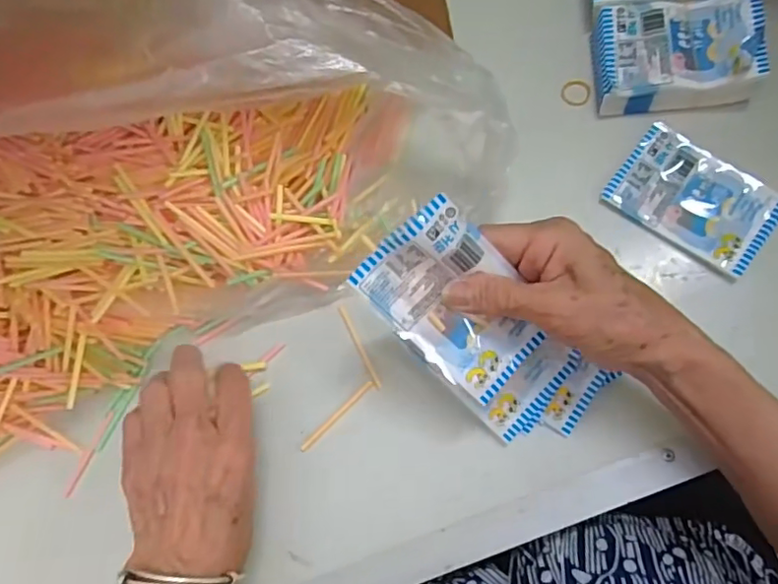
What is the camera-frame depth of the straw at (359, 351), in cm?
39.0
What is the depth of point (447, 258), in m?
0.293
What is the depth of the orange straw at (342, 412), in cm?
38.3
